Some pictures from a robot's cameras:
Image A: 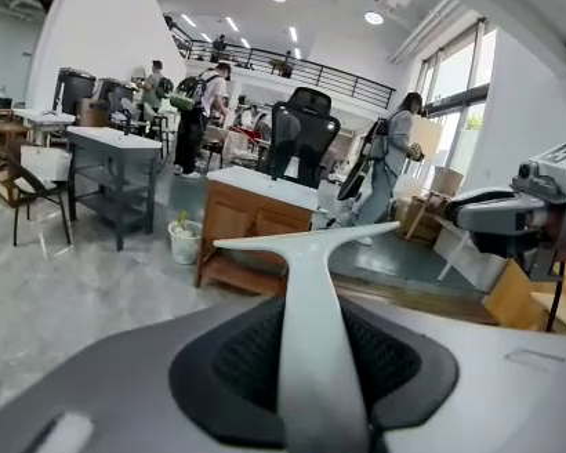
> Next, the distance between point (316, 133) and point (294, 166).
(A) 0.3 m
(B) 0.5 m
A
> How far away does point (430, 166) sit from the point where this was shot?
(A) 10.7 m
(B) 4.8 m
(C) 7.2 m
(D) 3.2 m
D
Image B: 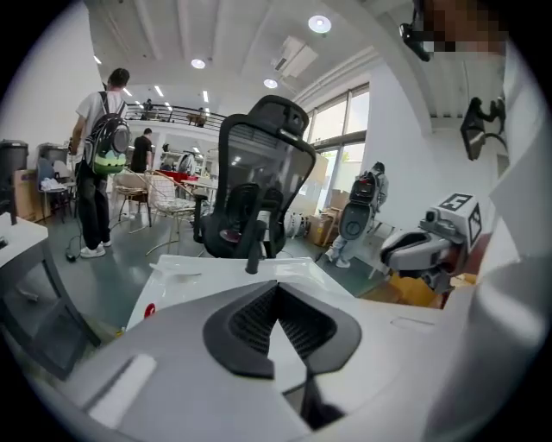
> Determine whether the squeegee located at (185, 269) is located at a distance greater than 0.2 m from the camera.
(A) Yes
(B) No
A
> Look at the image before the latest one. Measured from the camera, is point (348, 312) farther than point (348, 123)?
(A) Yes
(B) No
B
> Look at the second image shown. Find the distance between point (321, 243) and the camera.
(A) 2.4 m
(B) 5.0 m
A
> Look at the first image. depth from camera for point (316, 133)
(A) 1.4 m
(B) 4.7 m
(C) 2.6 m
A
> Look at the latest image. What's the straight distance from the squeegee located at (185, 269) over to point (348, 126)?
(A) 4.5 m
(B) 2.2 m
A
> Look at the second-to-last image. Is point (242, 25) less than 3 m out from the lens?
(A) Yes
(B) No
B
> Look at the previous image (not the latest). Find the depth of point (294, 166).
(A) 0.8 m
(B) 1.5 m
B
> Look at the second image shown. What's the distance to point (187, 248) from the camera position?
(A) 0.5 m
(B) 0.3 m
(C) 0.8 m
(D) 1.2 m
D
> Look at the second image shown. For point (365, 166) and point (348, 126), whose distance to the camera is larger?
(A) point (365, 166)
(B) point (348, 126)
B
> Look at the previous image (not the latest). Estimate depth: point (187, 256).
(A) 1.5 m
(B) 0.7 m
A
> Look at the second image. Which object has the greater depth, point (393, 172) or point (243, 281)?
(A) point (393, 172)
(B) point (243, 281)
A
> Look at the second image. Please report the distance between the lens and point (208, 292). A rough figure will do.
0.3 m
